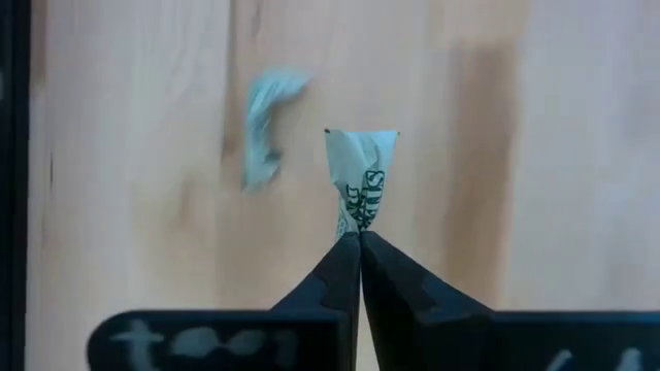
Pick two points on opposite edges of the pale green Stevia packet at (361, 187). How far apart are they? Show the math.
Actual span ~ 3.0 cm
Endpoints: (361, 132), (361, 230)
Span in pixels = 230 - 132 = 98 px
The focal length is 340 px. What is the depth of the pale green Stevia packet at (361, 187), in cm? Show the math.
Distance from the camera = focal length * actual span / span in pixels = 340 * 3.0 / 98 = 10.4 cm
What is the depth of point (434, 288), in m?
0.068
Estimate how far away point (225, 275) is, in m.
0.157
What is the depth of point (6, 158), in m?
0.152
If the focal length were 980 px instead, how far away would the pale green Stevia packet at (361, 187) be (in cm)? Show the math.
Distance from the camera = focal length * actual span / span in pixels = 980 * 3.0 / 98 = 30.0 cm
